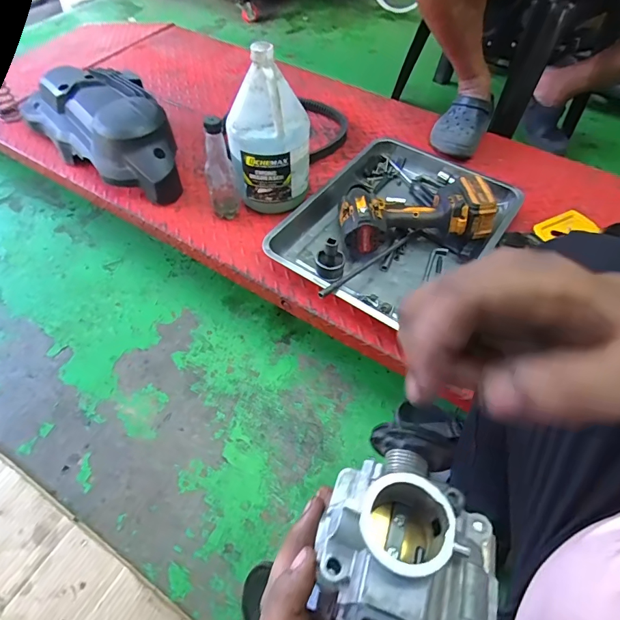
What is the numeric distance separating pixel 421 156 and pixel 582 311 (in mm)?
828

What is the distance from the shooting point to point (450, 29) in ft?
2.69

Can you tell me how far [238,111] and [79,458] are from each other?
2.167 feet

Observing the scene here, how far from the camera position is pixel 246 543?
0.64 m

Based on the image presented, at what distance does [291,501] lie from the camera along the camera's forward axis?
0.68 metres

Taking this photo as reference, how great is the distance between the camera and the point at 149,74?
1.19 metres

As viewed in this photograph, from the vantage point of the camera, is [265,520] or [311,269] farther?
[311,269]

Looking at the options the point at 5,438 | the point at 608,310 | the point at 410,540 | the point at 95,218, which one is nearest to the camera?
the point at 608,310

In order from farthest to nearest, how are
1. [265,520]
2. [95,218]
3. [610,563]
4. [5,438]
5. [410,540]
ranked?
[95,218] > [5,438] > [265,520] > [610,563] > [410,540]

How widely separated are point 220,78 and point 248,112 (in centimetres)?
58.2

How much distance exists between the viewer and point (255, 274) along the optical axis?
29.73 inches

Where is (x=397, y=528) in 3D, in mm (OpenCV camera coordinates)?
(39, 98, 182)

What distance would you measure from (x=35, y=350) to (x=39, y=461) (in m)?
0.24

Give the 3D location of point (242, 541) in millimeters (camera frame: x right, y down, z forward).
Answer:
(-107, 364, 642)

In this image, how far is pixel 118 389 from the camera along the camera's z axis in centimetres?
78.1

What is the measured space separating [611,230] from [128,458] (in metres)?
0.87

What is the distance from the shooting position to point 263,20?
5.395 ft

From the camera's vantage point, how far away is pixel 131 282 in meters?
0.93

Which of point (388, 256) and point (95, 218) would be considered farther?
point (95, 218)

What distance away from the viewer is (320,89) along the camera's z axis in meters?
1.13

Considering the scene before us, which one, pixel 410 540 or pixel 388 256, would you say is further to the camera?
pixel 388 256

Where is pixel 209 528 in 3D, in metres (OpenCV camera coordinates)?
(-0.160, 0.351, 0.654)

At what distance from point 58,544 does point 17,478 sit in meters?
0.14
